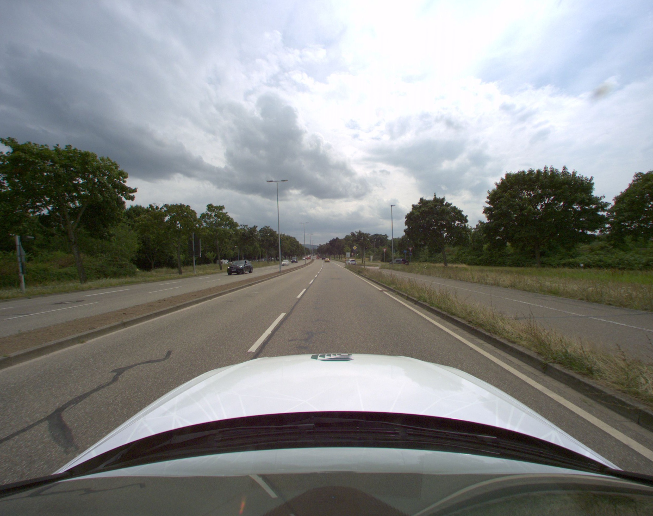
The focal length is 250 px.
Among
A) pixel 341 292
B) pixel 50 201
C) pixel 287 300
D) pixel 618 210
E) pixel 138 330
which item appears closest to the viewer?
pixel 138 330

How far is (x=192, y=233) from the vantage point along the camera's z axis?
3204cm

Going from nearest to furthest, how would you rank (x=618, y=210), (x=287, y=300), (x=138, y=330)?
(x=138, y=330), (x=287, y=300), (x=618, y=210)

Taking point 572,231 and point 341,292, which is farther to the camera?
point 572,231

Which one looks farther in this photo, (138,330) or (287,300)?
(287,300)

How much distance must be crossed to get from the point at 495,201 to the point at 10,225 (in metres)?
46.4

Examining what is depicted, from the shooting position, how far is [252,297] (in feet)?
33.9

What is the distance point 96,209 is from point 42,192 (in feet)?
11.2

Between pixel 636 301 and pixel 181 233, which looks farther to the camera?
pixel 181 233

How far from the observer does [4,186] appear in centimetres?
1704

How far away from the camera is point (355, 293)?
430 inches

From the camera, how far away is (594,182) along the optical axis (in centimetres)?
2604

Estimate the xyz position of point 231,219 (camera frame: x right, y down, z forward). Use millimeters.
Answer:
(-16195, -6386, 43154)

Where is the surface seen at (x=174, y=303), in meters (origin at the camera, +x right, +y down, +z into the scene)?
(-4.97, 1.46, 8.30)

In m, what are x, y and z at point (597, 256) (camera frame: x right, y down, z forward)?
(52.19, -0.26, 48.31)

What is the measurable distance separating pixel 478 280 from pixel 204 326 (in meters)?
12.0

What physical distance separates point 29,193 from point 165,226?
39.1ft

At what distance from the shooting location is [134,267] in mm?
31387

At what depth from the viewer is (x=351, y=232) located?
61392 millimetres

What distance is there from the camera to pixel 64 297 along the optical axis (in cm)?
1427

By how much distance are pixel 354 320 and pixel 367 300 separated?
2.94 metres

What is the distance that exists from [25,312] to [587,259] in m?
73.9

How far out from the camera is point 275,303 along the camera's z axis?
879 cm
